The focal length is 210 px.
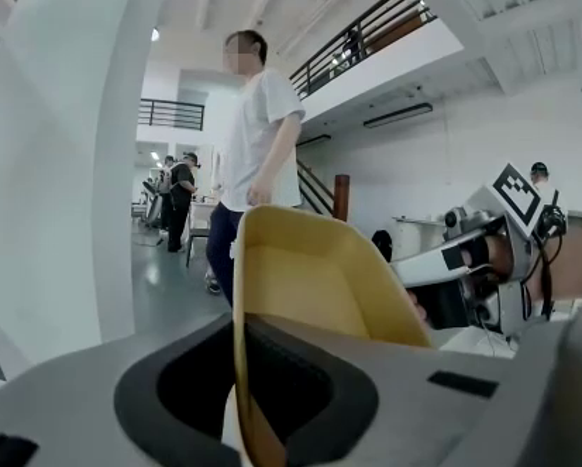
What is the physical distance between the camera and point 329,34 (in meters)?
3.579

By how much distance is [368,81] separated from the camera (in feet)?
7.605

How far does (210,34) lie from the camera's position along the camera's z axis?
3736mm

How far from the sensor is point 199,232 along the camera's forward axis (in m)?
2.369

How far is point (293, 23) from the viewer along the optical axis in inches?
142.54

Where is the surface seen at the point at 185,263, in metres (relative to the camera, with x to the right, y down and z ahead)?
(-1.254, 0.383, 2.360)

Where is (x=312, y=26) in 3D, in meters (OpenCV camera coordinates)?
(0.746, -4.553, 3.600)

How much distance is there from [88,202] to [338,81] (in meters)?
3.473

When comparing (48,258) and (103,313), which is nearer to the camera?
(48,258)

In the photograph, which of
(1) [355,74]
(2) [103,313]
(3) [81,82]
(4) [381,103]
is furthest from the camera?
(4) [381,103]

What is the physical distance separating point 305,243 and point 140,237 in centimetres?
366.1

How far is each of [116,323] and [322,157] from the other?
463.9cm

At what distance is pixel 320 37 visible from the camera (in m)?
3.755

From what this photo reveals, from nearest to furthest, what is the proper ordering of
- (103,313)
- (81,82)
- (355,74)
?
(81,82), (103,313), (355,74)

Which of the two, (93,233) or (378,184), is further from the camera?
(378,184)

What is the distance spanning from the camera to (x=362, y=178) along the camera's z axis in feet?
12.271

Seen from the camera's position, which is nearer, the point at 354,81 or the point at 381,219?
the point at 354,81

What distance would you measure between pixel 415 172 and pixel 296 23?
4177 millimetres

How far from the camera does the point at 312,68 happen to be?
335.0cm

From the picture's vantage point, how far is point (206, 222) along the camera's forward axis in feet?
8.309

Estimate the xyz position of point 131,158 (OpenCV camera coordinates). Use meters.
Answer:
(-0.323, -0.152, 0.342)

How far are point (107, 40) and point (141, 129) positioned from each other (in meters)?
5.137

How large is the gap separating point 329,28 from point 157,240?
18.104 ft
